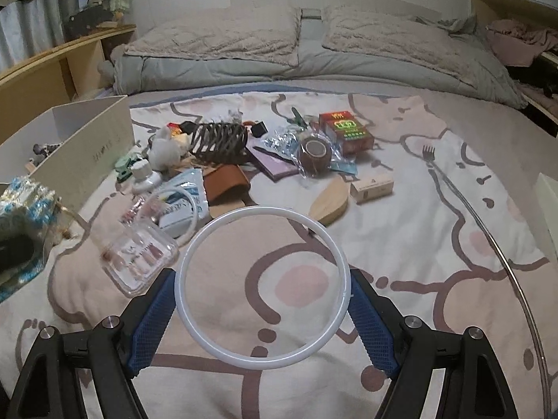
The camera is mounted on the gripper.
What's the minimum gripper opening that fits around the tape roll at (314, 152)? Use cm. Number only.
4.4
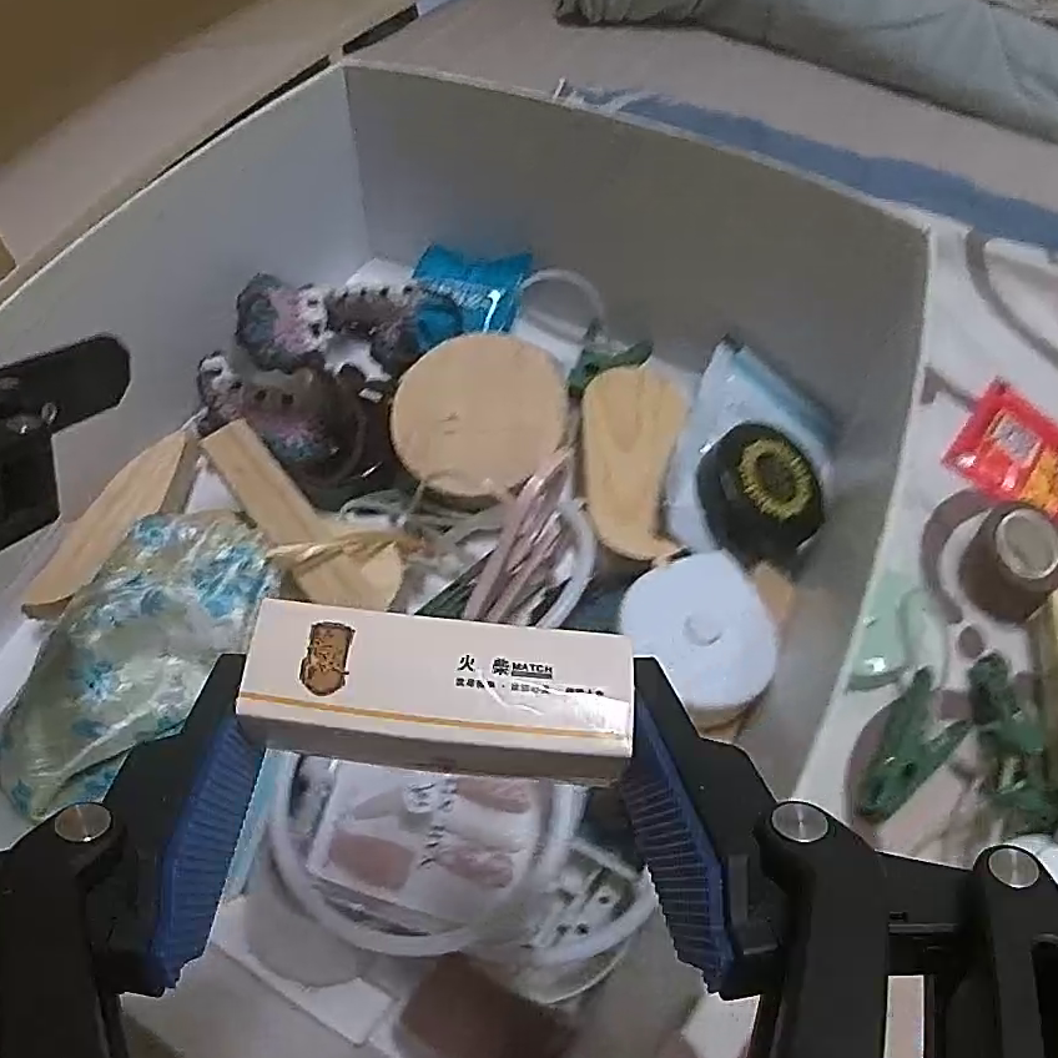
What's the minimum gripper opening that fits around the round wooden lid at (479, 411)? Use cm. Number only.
6.4
